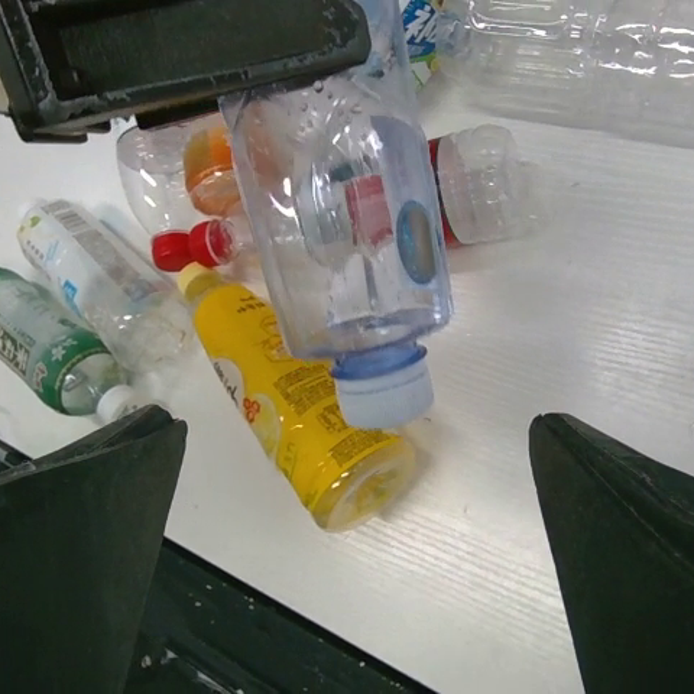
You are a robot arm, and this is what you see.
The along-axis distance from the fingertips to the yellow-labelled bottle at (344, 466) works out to 8 cm.
